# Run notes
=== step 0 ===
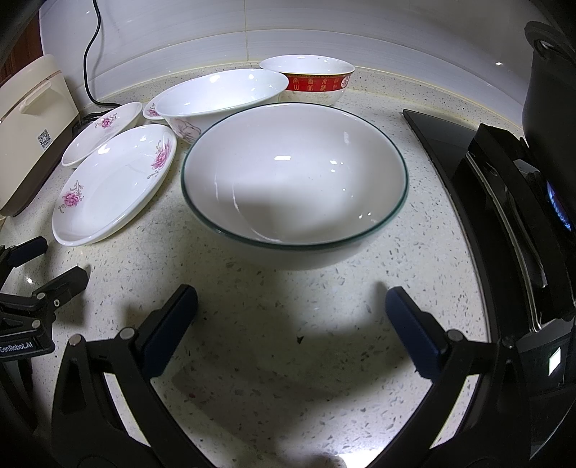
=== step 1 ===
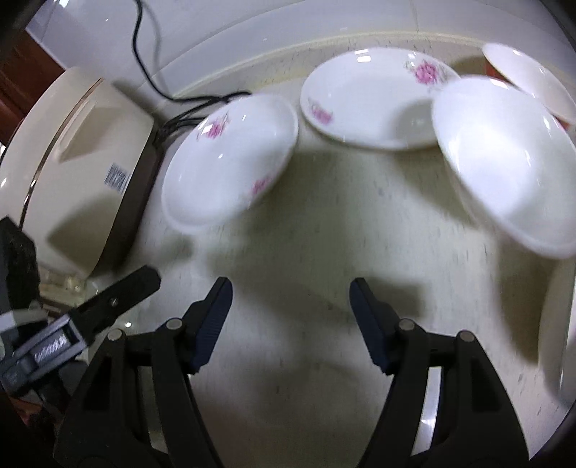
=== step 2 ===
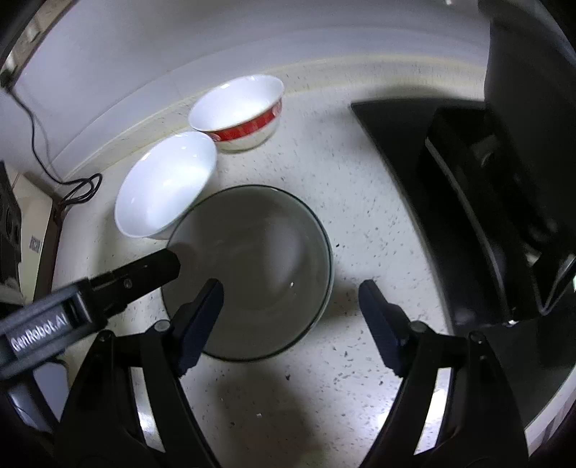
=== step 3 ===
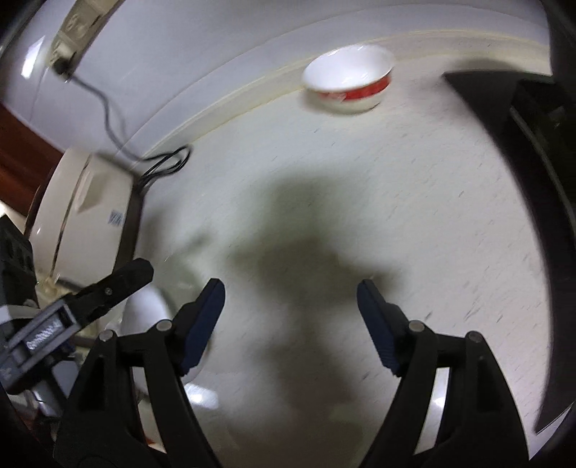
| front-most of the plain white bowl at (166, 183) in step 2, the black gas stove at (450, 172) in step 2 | the black gas stove |
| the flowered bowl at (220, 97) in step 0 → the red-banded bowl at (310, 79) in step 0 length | 0.091 m |
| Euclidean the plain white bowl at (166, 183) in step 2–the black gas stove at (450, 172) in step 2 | 0.296 m |
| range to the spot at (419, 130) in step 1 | 0.134 m |
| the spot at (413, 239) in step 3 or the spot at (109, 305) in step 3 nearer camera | the spot at (109, 305) in step 3 |
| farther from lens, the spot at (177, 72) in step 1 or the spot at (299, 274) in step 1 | the spot at (177, 72) in step 1 |
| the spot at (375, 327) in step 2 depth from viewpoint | 0.085 m |
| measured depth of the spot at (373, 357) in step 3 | 0.144 m |
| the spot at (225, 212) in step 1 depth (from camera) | 0.172 m |
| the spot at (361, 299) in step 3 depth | 0.104 m |
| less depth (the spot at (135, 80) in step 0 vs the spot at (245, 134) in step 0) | the spot at (245, 134) in step 0 |
